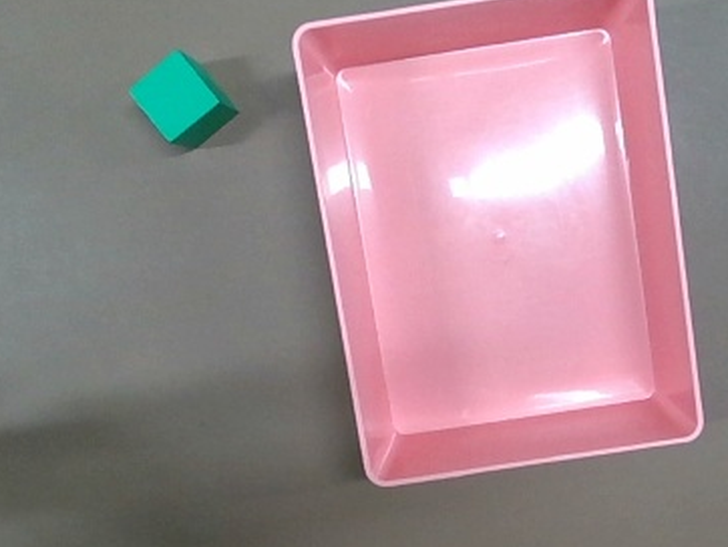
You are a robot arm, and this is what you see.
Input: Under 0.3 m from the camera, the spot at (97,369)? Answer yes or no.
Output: no
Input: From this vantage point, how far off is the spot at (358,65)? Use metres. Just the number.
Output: 0.621
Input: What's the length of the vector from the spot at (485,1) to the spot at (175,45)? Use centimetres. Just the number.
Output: 25.6
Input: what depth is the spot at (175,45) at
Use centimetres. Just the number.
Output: 64.8
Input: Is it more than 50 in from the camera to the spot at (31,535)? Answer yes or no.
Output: no
